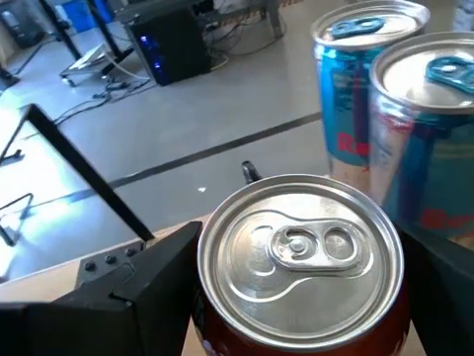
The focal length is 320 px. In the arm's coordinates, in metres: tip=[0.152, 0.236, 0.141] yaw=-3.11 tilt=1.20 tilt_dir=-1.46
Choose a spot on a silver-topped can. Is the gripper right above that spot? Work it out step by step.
Silver-topped can: pixel (456, 79)
Where the gripper would land: (296, 236)
Offset right in the picture ≈ 0.061 m
Offset up in the picture ≈ 0.031 m
Picture right, in the arm's axes = (cos(yaw), sin(yaw)) = (cos(-3.11), sin(-3.11)) = (-1.000, -0.032)
Picture up, in the arm's axes = (-sin(yaw), cos(yaw)) = (0.032, -1.000)
Move = offset right × picture right + offset up × picture up = 0.061 × (-1.000, -0.032) + 0.031 × (0.032, -1.000) = (-0.060, -0.033) m
Target = tip + move = (0.152, 0.236) + (-0.060, -0.033) = (0.092, 0.203) m
Distance to move = √((-0.060)² + (-0.033)²) = 0.068 m
Lined up (within 0.02 m)? 0.068 ≥ 0.02, so no
